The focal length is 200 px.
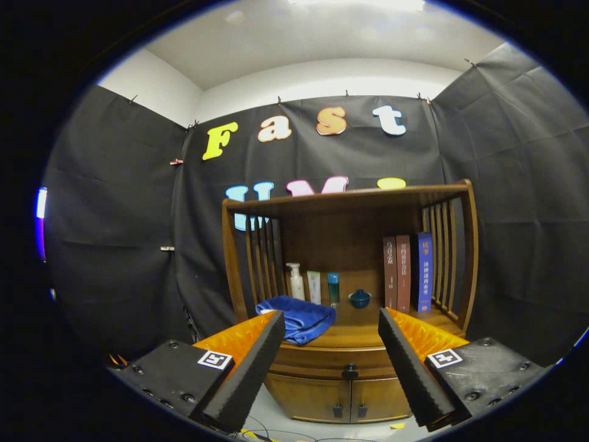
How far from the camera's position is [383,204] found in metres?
0.504

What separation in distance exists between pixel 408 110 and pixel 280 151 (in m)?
1.027

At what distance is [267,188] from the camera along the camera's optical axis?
1.199 m

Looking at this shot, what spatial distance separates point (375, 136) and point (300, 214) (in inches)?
35.38

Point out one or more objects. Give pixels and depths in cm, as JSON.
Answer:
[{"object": "brown wooden cabinet", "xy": [349, 271], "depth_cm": 69.1}, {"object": "folded blue towel", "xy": [299, 318], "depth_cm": 43.1}, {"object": "dark round knob", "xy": [350, 371], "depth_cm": 29.8}, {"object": "countertop", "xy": [358, 334], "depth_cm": 39.6}]

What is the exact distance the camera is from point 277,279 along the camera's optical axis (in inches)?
26.58

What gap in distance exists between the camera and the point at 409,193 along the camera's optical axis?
1.152 feet

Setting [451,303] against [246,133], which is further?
[246,133]

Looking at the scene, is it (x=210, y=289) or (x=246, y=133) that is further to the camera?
(x=246, y=133)

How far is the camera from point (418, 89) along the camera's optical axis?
116.1cm

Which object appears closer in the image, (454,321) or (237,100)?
(454,321)

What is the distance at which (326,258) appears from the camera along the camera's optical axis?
0.725m

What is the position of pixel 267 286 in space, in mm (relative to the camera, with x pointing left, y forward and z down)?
(94, 610, 237)

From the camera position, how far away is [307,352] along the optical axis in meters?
0.356

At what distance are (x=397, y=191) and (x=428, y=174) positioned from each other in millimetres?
911

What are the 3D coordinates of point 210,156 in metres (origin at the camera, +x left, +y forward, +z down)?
(0.649, 1.341, -0.543)

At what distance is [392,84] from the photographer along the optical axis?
123.7cm

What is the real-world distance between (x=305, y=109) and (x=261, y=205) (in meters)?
1.252
